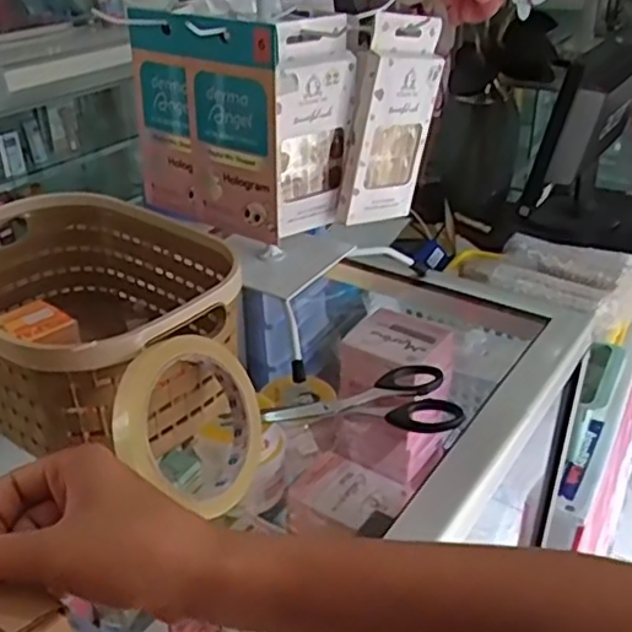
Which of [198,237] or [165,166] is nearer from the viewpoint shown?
[198,237]

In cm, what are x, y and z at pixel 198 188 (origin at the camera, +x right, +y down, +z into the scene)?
(-8.6, -9.3, 52.5)

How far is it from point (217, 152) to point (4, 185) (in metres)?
1.634

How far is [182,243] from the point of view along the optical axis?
50.4 centimetres

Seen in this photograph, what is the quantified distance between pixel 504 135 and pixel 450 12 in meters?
0.236

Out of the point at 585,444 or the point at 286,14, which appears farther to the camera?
the point at 585,444

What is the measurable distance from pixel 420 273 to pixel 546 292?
0.274 m

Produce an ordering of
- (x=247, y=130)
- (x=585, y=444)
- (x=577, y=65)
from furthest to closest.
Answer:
(x=577, y=65)
(x=585, y=444)
(x=247, y=130)

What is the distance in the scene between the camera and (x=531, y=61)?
1.221 m

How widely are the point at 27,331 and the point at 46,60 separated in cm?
153.3

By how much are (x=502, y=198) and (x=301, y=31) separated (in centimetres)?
95.4

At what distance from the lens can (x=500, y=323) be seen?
60.8cm

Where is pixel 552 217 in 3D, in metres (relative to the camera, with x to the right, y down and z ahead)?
(0.366, -0.152, 1.124)

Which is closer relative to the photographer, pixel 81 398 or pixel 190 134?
pixel 81 398

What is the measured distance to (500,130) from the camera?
1.289 meters

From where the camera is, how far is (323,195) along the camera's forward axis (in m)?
0.519

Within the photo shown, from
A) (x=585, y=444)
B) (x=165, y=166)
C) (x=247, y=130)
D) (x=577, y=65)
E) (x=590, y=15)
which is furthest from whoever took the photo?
(x=590, y=15)

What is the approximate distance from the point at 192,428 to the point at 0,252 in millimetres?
221

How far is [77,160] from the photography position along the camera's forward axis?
83.35 inches

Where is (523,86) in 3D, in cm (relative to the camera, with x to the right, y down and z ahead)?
(36.0, -39.9, 126.2)

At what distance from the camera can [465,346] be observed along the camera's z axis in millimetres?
861

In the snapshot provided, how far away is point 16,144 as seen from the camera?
1.880 meters

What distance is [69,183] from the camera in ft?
7.212
